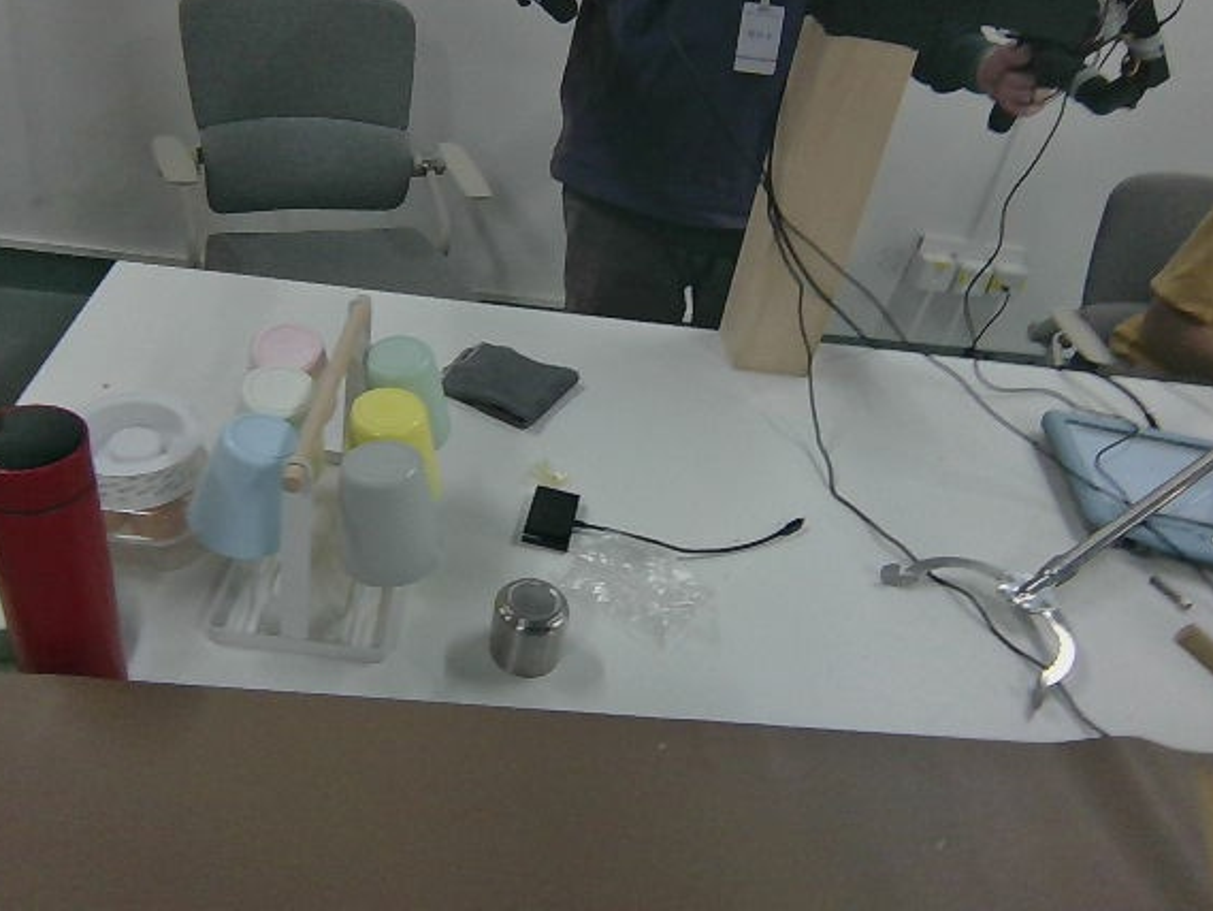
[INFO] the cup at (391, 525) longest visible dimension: 10.1 centimeters
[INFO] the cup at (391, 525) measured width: 6.6 centimeters
